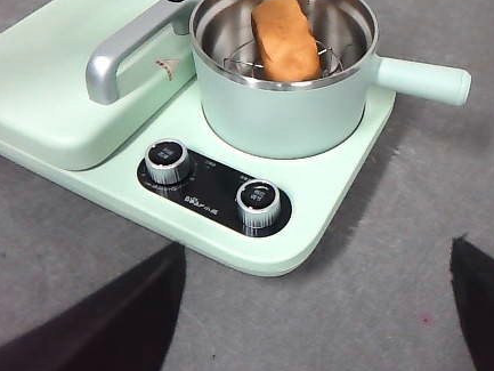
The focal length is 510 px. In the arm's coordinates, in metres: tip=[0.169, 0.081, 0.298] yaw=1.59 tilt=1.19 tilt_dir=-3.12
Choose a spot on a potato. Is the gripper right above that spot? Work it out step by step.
Potato: pixel (285, 37)
Where the gripper would land: below the image
Error right in the image ≈ -0.027 m
Error up in the image ≈ 0.294 m
Image right, in the arm's axes = (cos(yaw), sin(yaw)) = (cos(1.59), sin(1.59)) = (-0.019, 1.000)
Image up, in the arm's axes = (-sin(yaw), cos(yaw)) = (-1.000, -0.019)
Move = error right × image right + error up × image up = -0.027 × (-0.019, 1.000) + 0.294 × (-1.000, -0.019) = (-0.293, -0.033) m
New position = tip + move = (0.169, 0.081) + (-0.293, -0.033) = (-0.124, 0.048) m
Length of the move = √((-0.293)² + (-0.033)²) = 0.295 m
Lined up (within 0.02 m)? 0.295 ≥ 0.02, so no
